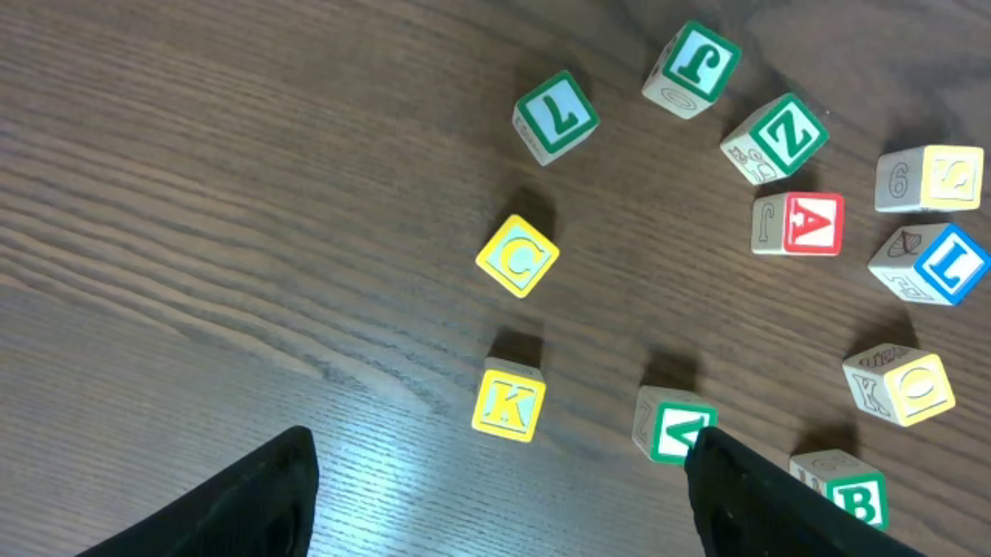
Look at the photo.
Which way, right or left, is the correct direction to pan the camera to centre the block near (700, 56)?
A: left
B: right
B: right
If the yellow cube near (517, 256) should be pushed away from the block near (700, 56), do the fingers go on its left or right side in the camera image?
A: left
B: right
B: right
